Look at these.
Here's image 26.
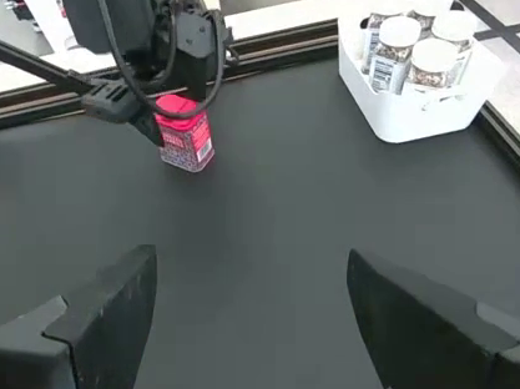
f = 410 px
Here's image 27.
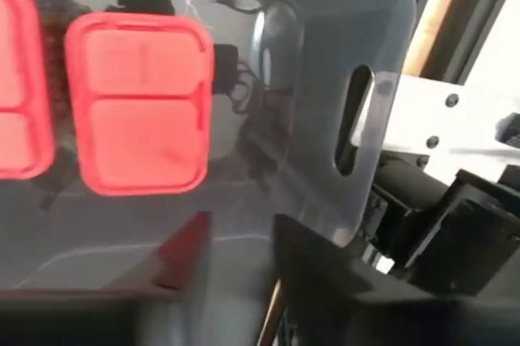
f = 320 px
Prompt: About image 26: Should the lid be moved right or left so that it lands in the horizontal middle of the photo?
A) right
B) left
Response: B)

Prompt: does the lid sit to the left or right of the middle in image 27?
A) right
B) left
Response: B)

